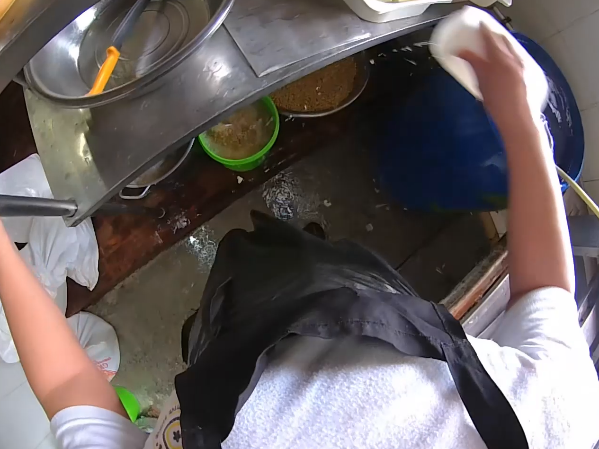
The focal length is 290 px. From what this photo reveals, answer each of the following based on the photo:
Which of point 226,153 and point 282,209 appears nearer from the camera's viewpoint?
point 226,153

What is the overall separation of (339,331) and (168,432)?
0.513 feet

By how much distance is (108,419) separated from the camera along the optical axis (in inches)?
7.63

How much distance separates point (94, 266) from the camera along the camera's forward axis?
3.759 ft

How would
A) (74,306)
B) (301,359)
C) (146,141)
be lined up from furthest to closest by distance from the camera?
1. (74,306)
2. (146,141)
3. (301,359)

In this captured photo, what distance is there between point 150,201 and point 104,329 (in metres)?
0.802

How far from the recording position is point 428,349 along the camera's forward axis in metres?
0.182

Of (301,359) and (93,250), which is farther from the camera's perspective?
(93,250)

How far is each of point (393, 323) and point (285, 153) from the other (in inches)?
48.03

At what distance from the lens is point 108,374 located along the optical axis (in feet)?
4.125

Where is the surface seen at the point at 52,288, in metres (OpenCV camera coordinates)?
(-1.062, 0.270, 0.896)

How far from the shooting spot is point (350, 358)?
0.204 m

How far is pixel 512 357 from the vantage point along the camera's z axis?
173 millimetres

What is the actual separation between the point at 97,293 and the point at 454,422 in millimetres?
1516

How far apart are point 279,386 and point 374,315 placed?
0.289 ft

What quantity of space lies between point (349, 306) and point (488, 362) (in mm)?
128

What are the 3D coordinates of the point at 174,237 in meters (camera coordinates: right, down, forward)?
(-0.585, 0.061, 1.274)

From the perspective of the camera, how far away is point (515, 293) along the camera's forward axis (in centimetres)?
31.9

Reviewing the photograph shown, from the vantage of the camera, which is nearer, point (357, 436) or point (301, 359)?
point (357, 436)

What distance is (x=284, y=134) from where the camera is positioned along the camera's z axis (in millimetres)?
1325

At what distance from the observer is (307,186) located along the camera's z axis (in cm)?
141.2

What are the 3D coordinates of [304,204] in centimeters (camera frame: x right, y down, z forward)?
(2.4, -9.8, 143.4)

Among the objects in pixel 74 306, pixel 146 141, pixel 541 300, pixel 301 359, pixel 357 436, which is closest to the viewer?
pixel 357 436
